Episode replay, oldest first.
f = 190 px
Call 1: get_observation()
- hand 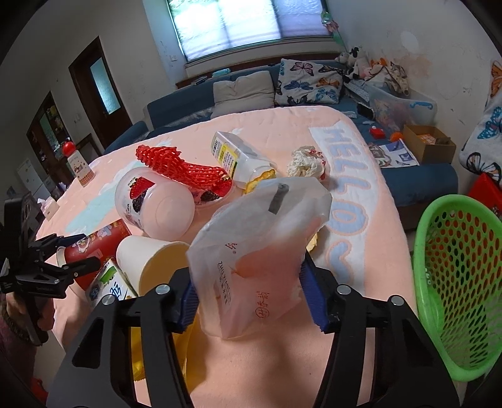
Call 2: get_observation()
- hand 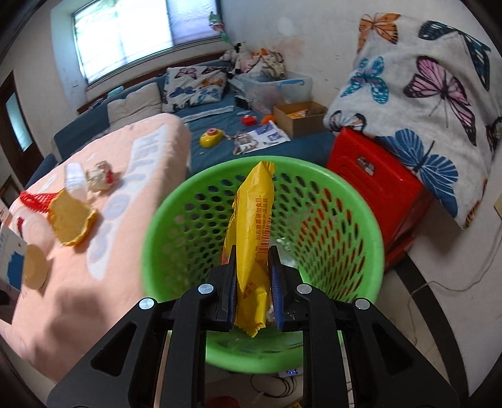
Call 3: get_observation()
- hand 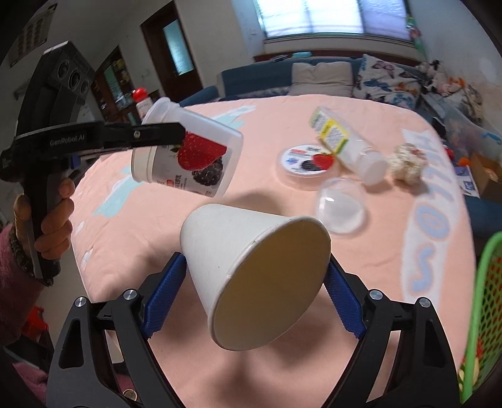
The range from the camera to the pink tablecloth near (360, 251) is 6.4 in.
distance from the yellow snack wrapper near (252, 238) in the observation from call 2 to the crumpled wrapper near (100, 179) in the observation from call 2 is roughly 12.2 in
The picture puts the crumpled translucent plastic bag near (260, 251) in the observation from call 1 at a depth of 3.6 in.
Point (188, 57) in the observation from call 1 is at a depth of 82.2 in.
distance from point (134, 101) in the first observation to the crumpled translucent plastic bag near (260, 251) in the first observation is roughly 107.7 in
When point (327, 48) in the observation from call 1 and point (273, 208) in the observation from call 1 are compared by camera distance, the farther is point (327, 48) in the observation from call 1.
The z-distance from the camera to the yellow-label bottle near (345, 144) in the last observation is 8.6 in.
